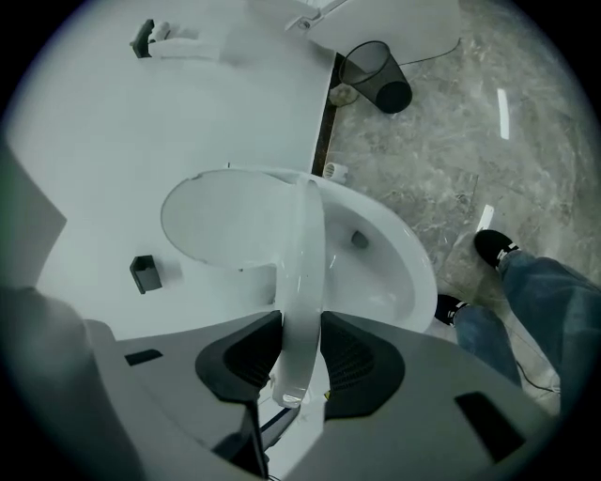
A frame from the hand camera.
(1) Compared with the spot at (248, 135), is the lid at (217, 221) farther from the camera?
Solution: No
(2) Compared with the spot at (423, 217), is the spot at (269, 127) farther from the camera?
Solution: Yes
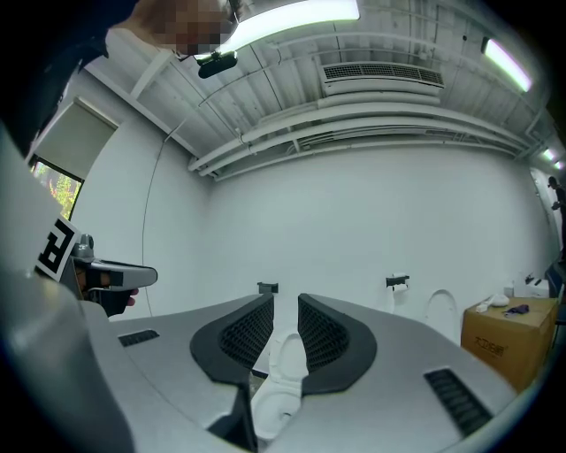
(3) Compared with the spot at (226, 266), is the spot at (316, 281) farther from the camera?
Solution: No
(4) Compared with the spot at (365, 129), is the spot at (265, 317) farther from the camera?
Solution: No
